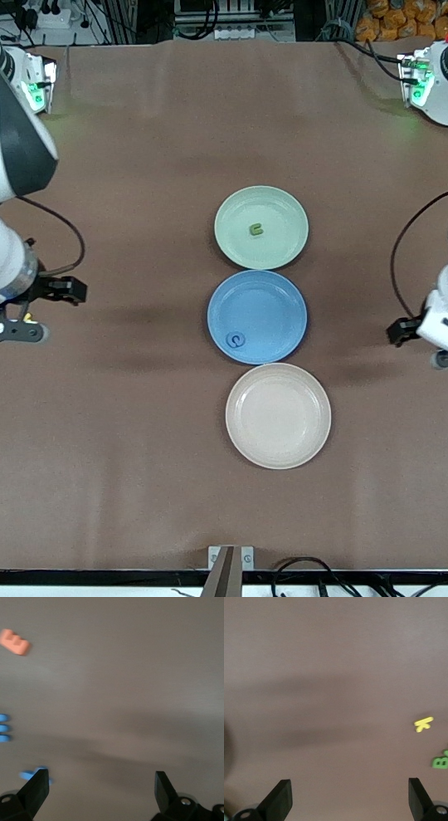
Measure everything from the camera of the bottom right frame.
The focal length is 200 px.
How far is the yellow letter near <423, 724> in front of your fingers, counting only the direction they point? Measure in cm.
20.7 centimeters from the fingertips.
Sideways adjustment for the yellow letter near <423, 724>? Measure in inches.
My estimate is 4.9 inches right.
